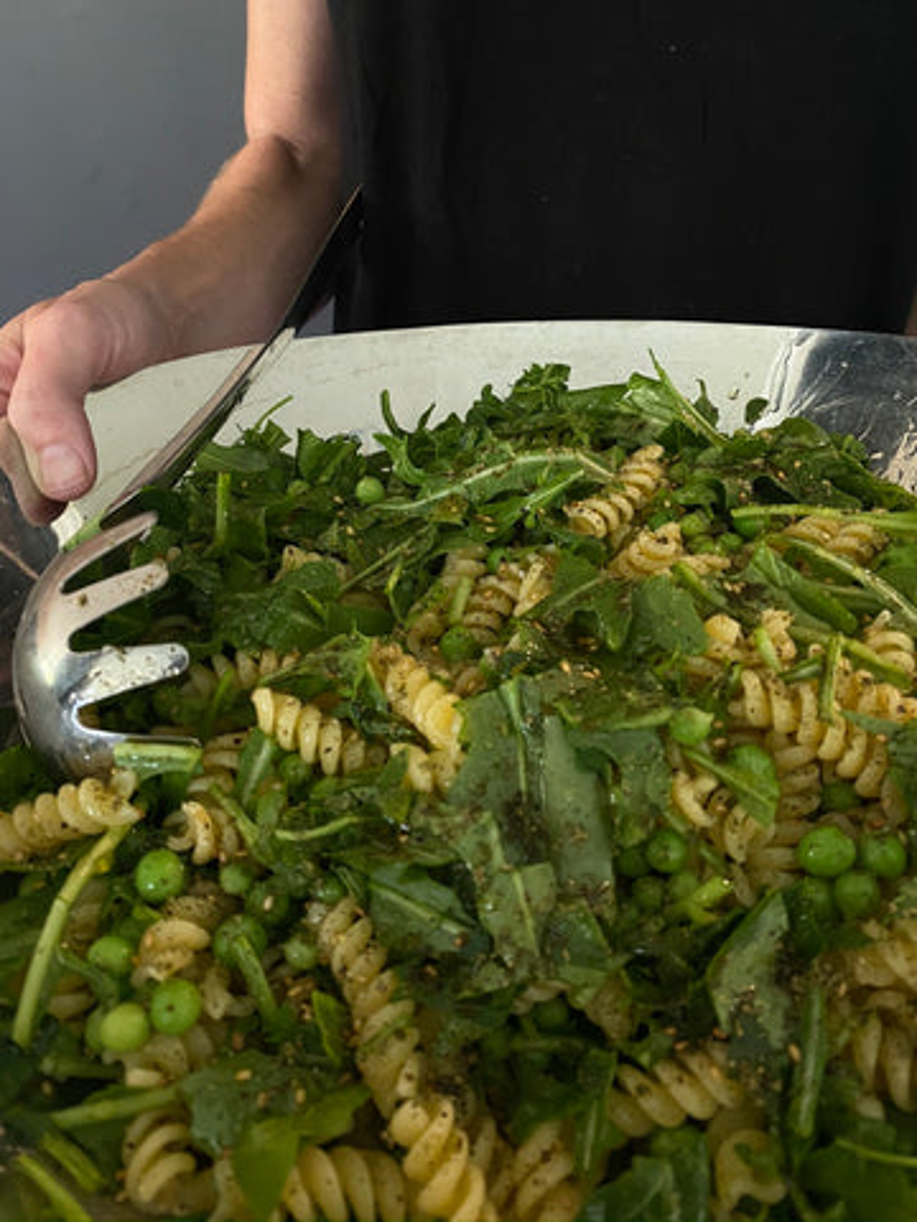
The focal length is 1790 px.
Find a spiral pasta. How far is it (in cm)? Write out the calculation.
Position in the image: (373, 1004)
Endpoints: (340, 902), (403, 1098)
Span in the image = sqrt((403 - 340)**2 + (1098 - 902)**2) = 206 px
Physical span ~ 4.3 cm
Depth = focal length * physical span / span in the image = 1790 * 4.3 / 206 = 37.4 cm
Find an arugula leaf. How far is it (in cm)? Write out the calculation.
Position in the image: (416, 912)
Endpoints: (370, 877), (462, 945)
Span in the image = sqrt((462 - 370)**2 + (945 - 877)**2) = 114 px
Physical span ~ 2.4 cm
Depth = focal length * physical span / span in the image = 1790 * 2.4 / 114 = 37.7 cm
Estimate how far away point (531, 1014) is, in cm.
37.9
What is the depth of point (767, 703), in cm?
41.0
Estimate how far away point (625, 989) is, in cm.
37.5
